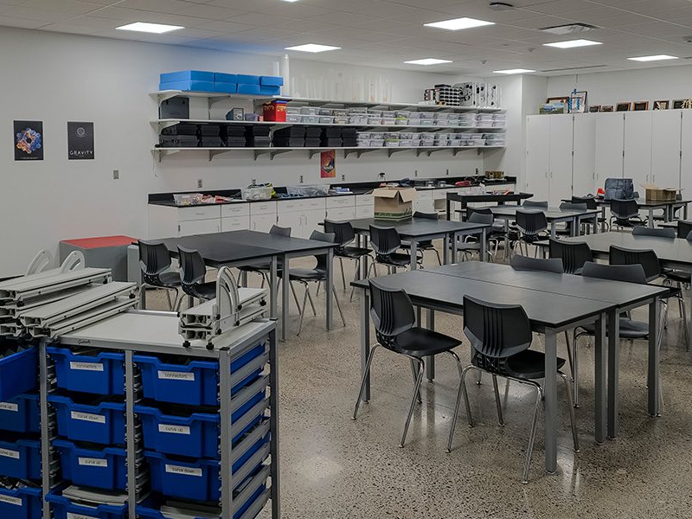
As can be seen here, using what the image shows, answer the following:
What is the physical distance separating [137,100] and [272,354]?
7.26m

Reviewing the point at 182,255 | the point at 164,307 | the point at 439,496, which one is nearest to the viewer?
the point at 439,496

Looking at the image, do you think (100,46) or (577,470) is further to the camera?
(100,46)

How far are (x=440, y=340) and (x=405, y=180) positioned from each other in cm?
894

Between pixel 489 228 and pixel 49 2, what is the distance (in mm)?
5042

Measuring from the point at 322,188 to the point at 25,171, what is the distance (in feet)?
14.3

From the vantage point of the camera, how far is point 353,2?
7182 mm

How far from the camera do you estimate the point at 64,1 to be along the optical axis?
6.94m

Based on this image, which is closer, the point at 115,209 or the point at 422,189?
the point at 115,209

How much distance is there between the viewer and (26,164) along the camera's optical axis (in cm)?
872

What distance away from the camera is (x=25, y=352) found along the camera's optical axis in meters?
2.83

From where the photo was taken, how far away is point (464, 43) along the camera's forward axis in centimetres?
997

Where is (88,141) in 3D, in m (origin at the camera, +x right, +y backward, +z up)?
(-3.02, -9.21, 1.38)

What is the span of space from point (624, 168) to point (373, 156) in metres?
4.22

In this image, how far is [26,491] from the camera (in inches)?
117

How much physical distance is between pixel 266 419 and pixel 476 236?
22.8ft

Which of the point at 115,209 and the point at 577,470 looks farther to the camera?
the point at 115,209

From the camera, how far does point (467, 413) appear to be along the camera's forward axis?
450 centimetres

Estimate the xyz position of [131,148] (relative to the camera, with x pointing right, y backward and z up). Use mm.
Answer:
(-2634, -9629, 1362)

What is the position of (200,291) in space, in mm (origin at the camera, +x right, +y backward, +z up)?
(-1139, -6150, -247)

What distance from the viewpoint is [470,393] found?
5021 millimetres

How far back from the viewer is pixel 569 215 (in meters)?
9.56

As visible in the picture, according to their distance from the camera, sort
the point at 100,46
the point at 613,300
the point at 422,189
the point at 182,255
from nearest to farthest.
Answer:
1. the point at 613,300
2. the point at 182,255
3. the point at 100,46
4. the point at 422,189
